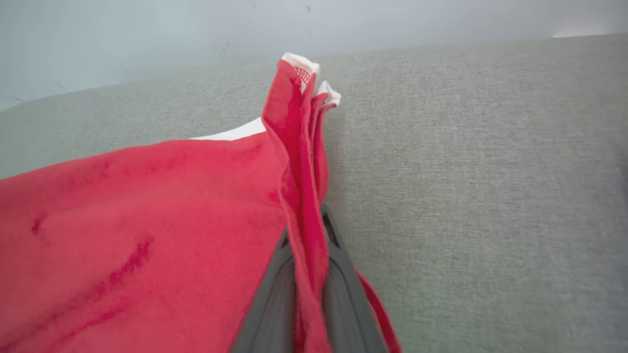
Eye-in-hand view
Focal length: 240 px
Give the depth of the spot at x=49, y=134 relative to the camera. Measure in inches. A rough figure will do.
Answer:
I'd estimate 12 in.
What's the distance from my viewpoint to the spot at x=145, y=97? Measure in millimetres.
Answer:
Maybe 286 mm.
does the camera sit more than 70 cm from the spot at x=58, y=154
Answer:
Nope
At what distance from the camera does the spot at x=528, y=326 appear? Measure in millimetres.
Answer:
Roughly 120 mm from the viewpoint.
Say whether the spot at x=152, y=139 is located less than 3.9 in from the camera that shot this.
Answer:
Nope
